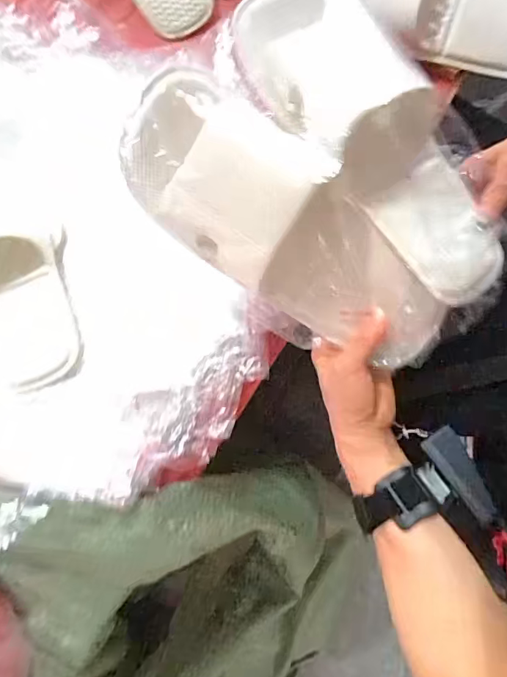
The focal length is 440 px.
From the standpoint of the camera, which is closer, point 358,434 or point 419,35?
point 358,434

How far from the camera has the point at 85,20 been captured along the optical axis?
0.447 meters

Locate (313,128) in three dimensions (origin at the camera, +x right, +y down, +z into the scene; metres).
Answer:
(0.042, -0.143, 0.285)

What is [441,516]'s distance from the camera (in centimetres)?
30.9

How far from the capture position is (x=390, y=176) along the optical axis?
12.91 inches

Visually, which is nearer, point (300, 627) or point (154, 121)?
point (154, 121)

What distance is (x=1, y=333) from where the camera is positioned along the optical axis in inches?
17.77

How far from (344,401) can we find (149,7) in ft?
1.551

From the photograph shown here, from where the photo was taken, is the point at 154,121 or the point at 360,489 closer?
the point at 154,121

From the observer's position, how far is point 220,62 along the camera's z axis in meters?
0.302

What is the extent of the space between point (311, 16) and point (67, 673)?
58.4 centimetres

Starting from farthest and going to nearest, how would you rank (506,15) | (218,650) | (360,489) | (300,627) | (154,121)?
(300,627)
(218,650)
(506,15)
(360,489)
(154,121)

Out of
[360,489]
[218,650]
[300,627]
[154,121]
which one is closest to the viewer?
[154,121]

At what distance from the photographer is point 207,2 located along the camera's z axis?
46.5 centimetres

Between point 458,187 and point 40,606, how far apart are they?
51.3 cm

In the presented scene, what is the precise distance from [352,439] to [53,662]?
1.096 ft

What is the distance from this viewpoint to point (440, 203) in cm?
33.3

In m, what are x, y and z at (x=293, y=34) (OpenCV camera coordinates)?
(0.031, -0.225, 0.305)

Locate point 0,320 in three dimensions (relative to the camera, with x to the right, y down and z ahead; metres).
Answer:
(-0.228, -0.022, 0.451)

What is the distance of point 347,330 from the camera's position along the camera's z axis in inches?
14.03

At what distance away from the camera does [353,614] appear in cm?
84.8

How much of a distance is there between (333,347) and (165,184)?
0.178m

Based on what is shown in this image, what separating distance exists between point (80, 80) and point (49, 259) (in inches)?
7.50
